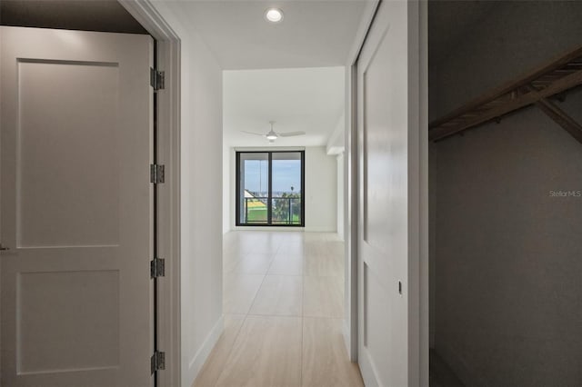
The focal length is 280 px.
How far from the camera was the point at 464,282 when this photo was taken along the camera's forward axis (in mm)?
1936

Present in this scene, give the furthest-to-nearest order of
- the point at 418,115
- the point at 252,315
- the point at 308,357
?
the point at 252,315 > the point at 308,357 > the point at 418,115

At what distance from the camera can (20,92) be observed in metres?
1.60

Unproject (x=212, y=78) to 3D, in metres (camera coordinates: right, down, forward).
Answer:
(-0.65, -0.95, 2.29)

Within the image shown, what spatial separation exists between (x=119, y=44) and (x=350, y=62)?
157 centimetres

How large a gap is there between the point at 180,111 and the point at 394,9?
49.8 inches

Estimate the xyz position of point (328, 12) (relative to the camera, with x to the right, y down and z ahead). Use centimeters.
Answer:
(23, -111, 170)

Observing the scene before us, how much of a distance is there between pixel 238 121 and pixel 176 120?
14.4ft

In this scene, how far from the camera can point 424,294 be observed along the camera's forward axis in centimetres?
106

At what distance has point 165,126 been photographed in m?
1.68

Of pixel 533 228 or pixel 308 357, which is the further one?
pixel 308 357

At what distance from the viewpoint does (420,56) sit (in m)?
1.08

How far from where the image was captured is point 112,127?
164 cm

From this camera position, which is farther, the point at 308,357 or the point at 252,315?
the point at 252,315

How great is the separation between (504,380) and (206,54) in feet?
9.51

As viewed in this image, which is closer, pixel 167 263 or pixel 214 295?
pixel 167 263

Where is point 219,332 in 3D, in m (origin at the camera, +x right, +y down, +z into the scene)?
(-0.63, 1.23, 2.45)

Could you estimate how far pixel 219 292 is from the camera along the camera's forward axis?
251 centimetres

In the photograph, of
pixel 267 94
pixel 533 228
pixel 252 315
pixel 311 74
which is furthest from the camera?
pixel 267 94

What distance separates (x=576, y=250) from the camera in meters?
1.16

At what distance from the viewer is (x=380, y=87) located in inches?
58.7

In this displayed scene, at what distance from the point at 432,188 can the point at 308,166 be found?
720 centimetres

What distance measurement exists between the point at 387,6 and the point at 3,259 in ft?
8.10
